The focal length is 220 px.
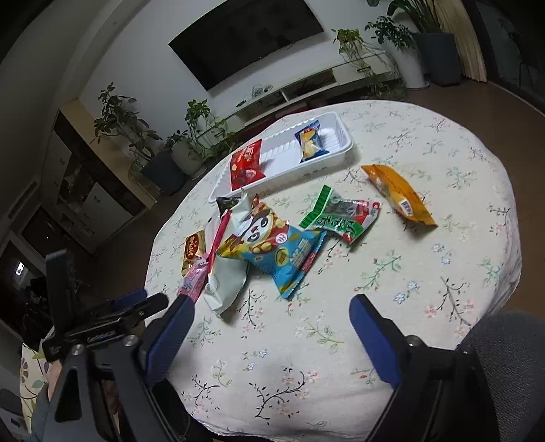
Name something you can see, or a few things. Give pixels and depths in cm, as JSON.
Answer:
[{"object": "blue panda packet", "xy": [281, 254], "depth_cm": 20.7}, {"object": "green packet", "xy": [340, 216], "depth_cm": 22.2}, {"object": "orange packet", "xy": [398, 195], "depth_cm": 18.0}, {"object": "round floral tablecloth", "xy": [445, 261], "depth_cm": 13.6}]

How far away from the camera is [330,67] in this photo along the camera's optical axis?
142.6 centimetres

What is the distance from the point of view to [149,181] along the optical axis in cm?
253.3

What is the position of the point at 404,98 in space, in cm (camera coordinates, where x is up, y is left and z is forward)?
(104.7, -108.8, 131.7)

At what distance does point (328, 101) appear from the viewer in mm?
1824

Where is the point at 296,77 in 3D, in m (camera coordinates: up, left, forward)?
(1.344, -0.220, 1.655)

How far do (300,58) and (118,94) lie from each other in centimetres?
213.9

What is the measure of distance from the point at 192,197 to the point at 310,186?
0.38m

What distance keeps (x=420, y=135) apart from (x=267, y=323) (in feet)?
1.12

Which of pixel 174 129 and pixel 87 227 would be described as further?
pixel 87 227

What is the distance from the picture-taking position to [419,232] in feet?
0.55

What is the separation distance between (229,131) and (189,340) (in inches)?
81.69

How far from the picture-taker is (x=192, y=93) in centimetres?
189.7

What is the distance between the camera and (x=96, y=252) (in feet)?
11.24

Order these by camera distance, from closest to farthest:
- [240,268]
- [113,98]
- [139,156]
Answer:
1. [240,268]
2. [113,98]
3. [139,156]

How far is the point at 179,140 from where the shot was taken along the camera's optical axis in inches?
79.70

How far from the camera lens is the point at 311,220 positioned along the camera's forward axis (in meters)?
0.24

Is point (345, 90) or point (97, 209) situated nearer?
point (345, 90)
